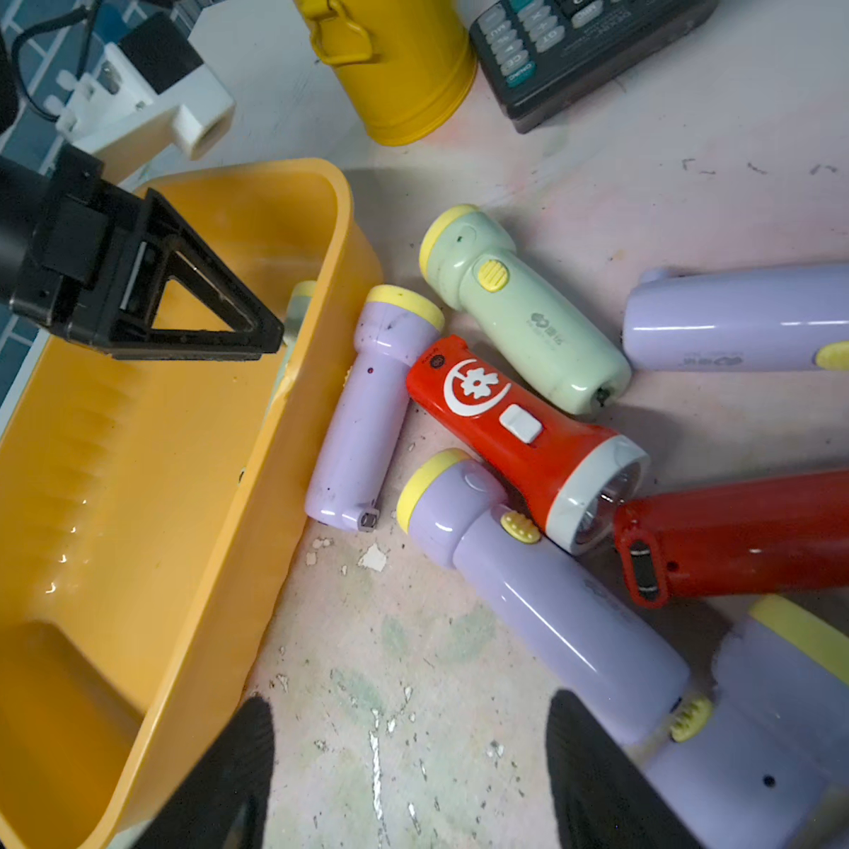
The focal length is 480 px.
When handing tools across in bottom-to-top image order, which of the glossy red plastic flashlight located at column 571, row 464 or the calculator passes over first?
The glossy red plastic flashlight

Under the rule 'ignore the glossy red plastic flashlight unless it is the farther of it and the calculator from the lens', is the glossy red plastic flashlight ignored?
Yes

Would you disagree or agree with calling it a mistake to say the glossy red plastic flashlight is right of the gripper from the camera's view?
Disagree

